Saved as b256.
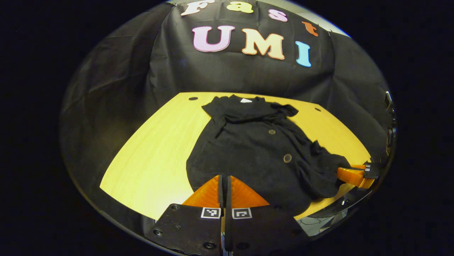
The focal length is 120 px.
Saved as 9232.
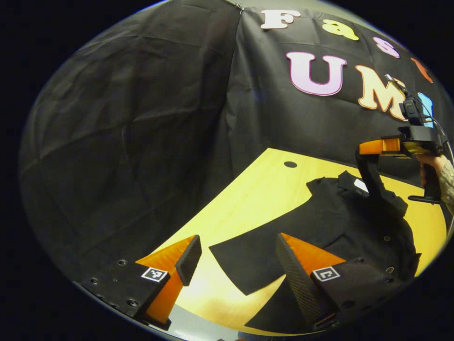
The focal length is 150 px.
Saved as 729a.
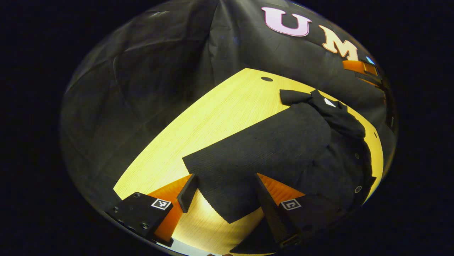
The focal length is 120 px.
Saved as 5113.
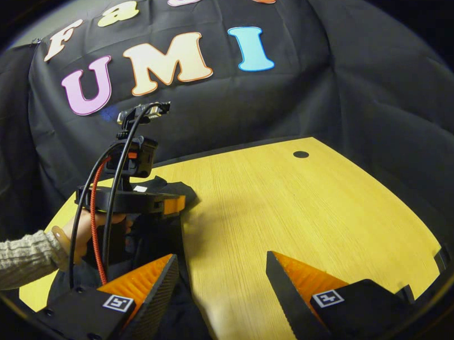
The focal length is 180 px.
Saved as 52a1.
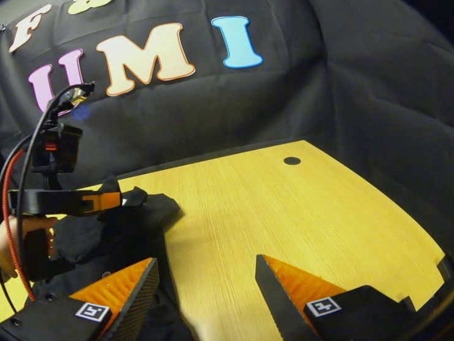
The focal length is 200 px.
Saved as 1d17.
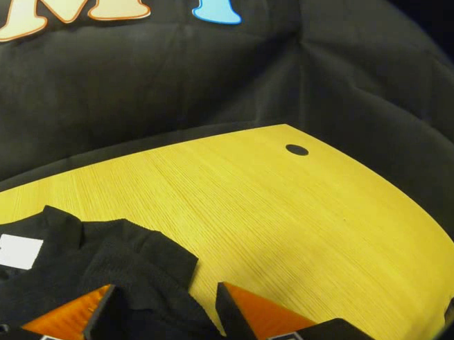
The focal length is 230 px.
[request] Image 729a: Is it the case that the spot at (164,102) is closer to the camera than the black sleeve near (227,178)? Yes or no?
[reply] no
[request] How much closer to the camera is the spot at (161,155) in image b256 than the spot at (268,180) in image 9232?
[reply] 18.0 cm
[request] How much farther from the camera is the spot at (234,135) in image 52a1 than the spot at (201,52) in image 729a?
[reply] 30.6 cm
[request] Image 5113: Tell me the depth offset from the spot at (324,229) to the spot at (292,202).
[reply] approximately 8.2 cm
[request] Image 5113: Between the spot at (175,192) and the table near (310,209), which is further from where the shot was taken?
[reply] the spot at (175,192)
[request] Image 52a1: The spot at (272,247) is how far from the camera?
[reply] approximately 31.2 cm
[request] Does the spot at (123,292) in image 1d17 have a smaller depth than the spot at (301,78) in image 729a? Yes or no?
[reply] yes
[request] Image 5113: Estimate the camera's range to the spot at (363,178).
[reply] approximately 39.1 cm
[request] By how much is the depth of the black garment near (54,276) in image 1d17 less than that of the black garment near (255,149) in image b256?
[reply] 13.3 cm
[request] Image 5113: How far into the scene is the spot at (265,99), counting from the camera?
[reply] approximately 74.6 cm
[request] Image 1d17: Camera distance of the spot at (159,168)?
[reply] approximately 30.8 cm
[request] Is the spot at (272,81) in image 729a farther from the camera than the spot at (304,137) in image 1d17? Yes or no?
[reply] no
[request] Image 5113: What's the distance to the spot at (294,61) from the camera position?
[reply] approximately 66.9 cm
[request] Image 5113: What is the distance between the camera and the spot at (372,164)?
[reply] approximately 71.7 cm
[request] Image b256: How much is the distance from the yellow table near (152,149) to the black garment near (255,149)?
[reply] approximately 26.7 cm
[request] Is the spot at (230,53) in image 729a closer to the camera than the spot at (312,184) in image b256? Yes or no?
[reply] no
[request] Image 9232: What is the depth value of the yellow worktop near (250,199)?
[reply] approximately 34.7 cm
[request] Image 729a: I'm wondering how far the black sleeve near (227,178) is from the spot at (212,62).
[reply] approximately 80.0 cm
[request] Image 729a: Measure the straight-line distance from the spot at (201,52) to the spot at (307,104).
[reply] approximately 64.1 cm
